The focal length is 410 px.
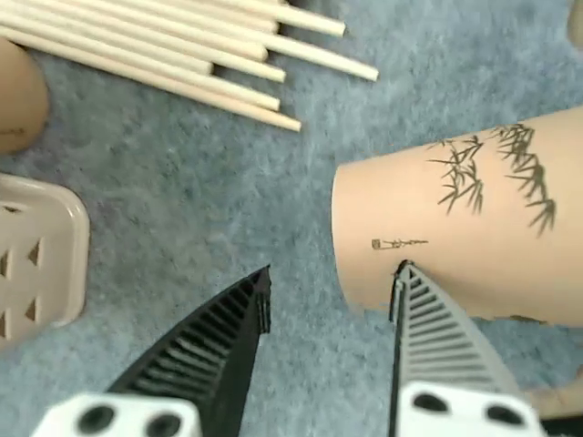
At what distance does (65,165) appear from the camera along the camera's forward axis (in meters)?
0.18

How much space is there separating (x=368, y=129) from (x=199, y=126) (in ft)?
0.22

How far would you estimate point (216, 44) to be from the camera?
0.16 m

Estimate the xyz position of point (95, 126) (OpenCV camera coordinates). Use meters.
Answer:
(-0.083, -0.039, 0.175)

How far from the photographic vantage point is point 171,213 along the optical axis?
179 mm

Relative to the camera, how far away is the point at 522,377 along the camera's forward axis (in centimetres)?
17.1

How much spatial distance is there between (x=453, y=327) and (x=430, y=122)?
0.09 metres

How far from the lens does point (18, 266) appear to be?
167 millimetres

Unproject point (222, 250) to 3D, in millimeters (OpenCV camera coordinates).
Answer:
(-30, 14, 179)

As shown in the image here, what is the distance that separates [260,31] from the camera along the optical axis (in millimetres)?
152

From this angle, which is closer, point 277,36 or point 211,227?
point 277,36

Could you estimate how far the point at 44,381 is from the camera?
21.4cm

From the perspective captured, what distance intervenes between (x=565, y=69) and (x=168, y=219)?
16.2cm

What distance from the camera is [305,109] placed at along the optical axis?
0.16 meters

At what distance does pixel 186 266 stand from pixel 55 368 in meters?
0.10

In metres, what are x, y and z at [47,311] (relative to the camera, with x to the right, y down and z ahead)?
(-0.110, 0.042, 0.187)

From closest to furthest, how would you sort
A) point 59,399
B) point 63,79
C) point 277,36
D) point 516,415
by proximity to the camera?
point 516,415, point 277,36, point 63,79, point 59,399

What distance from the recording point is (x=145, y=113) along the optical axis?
170mm

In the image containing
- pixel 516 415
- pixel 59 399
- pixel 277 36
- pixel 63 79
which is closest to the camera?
pixel 516 415

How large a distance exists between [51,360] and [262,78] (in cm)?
17.6

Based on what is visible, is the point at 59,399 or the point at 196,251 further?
the point at 59,399

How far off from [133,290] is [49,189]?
0.06m

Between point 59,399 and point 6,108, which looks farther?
point 59,399
